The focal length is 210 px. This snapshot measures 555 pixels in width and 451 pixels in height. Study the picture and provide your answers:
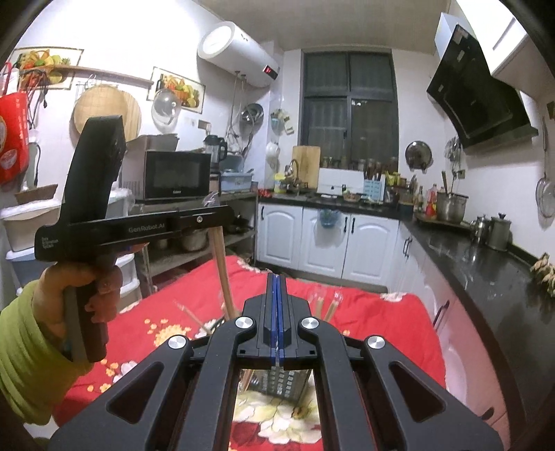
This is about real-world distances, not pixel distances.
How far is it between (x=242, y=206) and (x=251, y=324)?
78.52 inches

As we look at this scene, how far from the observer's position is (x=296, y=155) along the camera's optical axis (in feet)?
7.513

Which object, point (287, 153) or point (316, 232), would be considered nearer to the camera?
point (316, 232)

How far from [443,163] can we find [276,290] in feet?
7.804

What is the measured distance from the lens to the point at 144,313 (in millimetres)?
465

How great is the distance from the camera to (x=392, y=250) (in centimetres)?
155.1

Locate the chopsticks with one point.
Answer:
(222, 267)

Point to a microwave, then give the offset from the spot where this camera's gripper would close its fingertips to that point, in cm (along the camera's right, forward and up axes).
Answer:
(177, 177), offset (-53.4, 91.8, 30.8)

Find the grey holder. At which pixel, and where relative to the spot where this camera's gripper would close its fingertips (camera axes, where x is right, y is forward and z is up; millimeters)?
[281,385], offset (8, 144, -217)

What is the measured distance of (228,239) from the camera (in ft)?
5.496

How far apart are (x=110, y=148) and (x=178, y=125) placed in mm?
1637

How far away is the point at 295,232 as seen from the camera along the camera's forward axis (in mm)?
1890

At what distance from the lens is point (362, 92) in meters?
1.964

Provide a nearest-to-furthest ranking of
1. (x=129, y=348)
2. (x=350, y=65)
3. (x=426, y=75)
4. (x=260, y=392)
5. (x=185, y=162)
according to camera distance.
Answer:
(x=260, y=392), (x=129, y=348), (x=185, y=162), (x=426, y=75), (x=350, y=65)

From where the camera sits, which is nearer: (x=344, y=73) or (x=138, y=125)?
(x=138, y=125)

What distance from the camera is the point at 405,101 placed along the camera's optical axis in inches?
66.38

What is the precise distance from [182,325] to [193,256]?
0.896 meters

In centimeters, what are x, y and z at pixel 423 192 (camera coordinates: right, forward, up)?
(147.5, 173.8, 34.8)

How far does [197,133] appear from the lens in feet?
5.300

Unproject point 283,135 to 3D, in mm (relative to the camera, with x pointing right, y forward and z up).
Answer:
(96, 2324, 1077)
